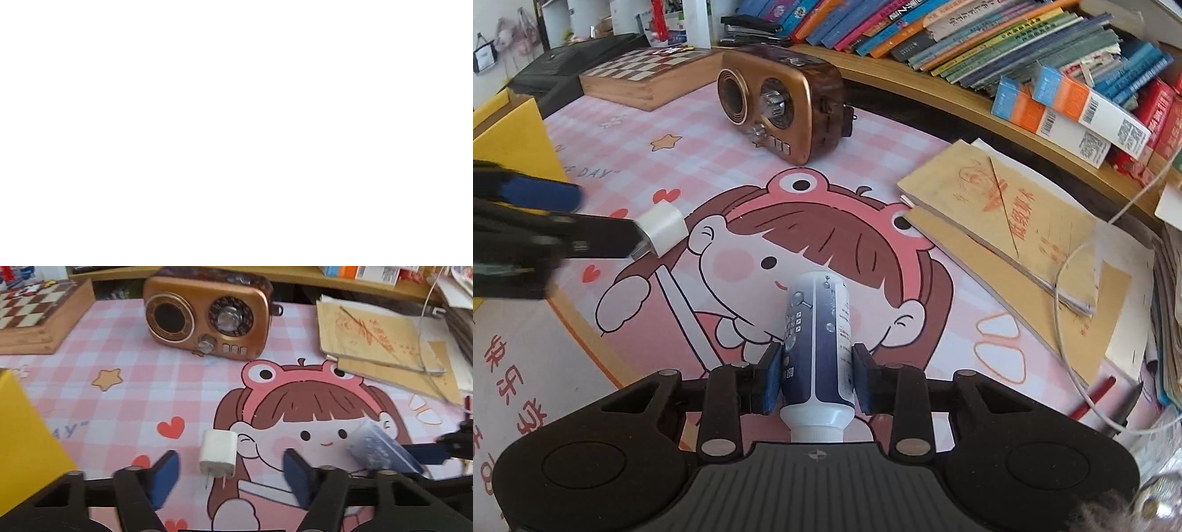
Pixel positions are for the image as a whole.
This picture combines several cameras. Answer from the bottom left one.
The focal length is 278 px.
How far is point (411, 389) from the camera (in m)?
0.28
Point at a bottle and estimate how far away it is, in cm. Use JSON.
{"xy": [376, 448], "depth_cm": 19.4}
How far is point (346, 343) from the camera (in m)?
0.32
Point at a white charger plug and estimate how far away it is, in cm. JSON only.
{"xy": [219, 453], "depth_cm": 19.6}
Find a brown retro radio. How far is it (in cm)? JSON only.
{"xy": [205, 319], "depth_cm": 27.5}
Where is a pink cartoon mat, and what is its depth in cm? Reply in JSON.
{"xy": [143, 368], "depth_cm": 29.2}
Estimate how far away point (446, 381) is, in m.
0.29
